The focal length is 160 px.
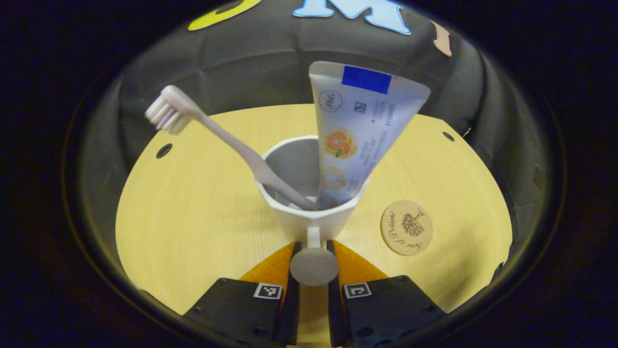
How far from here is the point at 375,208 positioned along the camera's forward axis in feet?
0.687

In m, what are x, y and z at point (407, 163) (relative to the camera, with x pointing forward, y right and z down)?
(0.275, 0.201, -0.038)

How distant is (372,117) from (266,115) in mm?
396

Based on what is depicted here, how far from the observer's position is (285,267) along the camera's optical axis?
0.295 feet

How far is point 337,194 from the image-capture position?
10.0 cm

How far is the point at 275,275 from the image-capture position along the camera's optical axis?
0.079 metres

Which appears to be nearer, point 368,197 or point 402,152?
point 368,197

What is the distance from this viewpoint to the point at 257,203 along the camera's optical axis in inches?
8.18

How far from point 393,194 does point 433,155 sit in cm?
22.0

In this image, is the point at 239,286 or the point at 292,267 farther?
the point at 292,267

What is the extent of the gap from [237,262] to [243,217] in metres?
0.072

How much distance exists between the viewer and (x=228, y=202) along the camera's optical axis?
205mm

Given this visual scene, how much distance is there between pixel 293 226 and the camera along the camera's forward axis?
108 millimetres

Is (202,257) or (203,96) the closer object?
(202,257)

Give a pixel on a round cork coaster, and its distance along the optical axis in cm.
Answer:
(406, 228), 18.4 cm

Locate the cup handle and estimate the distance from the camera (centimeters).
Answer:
(314, 263), 8.0 centimeters

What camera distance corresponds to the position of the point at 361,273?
0.076 meters

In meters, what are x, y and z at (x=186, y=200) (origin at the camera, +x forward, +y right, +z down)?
(0.199, -0.211, 0.040)

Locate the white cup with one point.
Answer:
(309, 193)

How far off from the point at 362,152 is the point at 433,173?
315 mm
